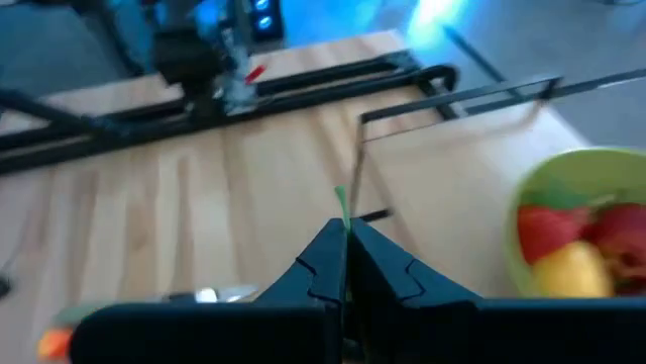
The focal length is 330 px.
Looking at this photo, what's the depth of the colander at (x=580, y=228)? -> Its depth is about 189 millimeters.
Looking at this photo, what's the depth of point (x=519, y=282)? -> Its depth is about 167 millimeters.
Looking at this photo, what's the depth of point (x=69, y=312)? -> Its depth is about 360 millimeters.
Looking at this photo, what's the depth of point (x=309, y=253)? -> Its depth is about 81 millimeters.
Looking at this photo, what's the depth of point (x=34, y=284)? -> Its depth is about 384 millimeters.
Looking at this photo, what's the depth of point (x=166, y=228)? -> Its depth is about 425 millimeters.
